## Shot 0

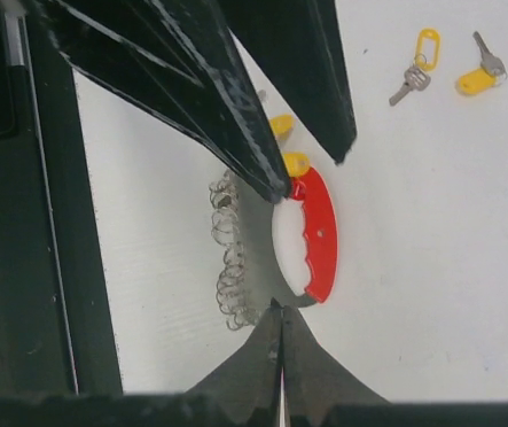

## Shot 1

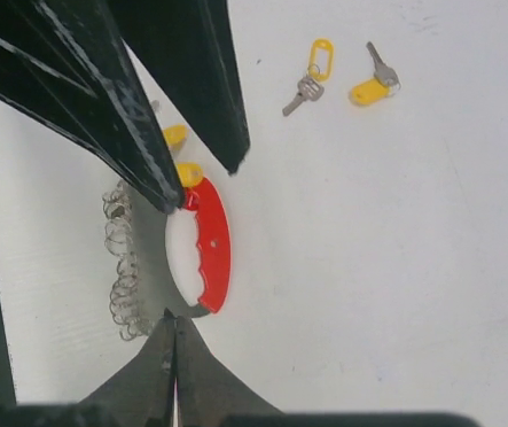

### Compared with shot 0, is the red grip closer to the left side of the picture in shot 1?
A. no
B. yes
B. yes

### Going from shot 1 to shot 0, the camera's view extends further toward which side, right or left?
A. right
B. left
B. left

